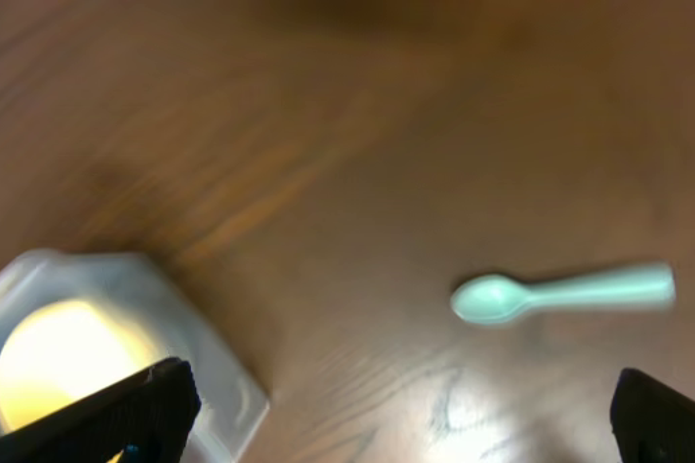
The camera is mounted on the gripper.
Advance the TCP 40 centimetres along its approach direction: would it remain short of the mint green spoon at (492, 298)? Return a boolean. false
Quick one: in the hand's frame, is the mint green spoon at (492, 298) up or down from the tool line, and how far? 10.2 centimetres down
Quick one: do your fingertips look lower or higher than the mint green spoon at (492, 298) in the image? lower
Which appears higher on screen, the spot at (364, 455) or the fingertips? the fingertips
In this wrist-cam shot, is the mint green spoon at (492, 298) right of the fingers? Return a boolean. true
